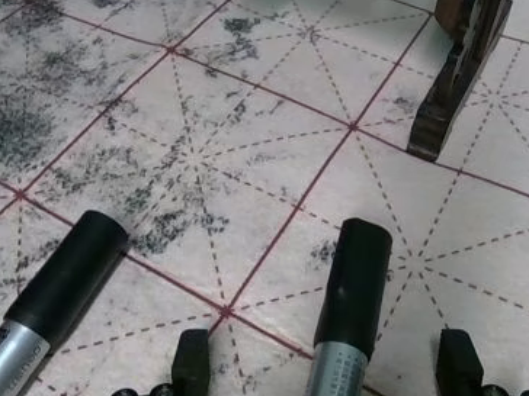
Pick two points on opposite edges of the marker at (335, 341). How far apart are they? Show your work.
Physical size ≈ 1.8 cm
Edge pixels: (314, 337), (372, 349)
Size in the image = √((372 − 314)² + (349 − 337)²) = 59 px
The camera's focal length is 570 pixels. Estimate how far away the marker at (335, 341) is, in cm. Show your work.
Depth = focal length × physical size ÷ size in the image = 570 × 1.8 ÷ 59 = 17.4 cm
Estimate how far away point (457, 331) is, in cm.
17.7
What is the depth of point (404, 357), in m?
0.187
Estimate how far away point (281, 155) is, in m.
0.243
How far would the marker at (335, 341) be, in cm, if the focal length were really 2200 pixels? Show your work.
Depth = focal length × physical size ÷ size in the image = 2200 × 1.8 ÷ 59 = 67.1 cm
